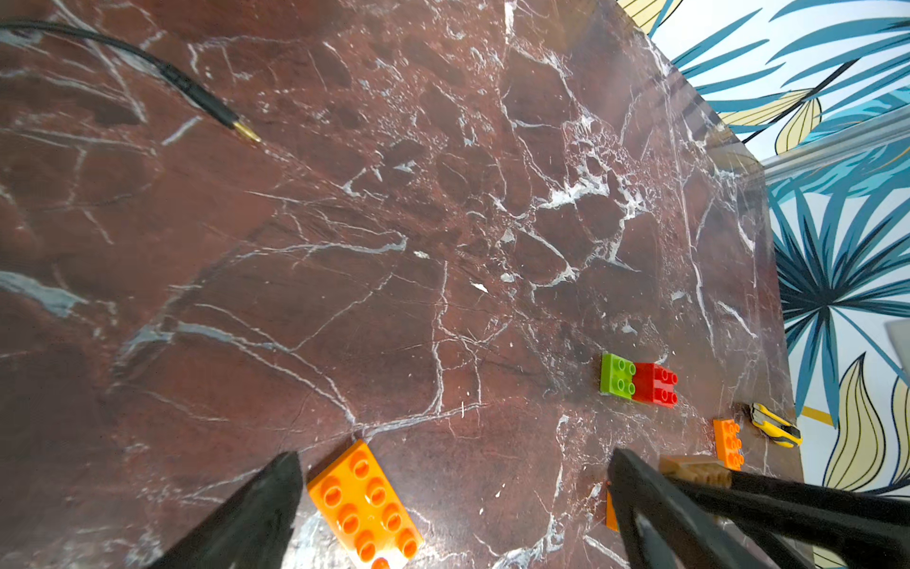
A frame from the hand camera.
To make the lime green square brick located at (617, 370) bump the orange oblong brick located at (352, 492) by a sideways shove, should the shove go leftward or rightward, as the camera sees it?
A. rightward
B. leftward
B.
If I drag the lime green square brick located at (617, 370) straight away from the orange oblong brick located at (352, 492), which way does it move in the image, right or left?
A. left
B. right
B.
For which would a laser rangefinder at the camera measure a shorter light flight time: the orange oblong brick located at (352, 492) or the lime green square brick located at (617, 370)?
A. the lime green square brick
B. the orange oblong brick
B.
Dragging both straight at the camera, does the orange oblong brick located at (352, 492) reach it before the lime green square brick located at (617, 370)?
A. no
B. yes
B.
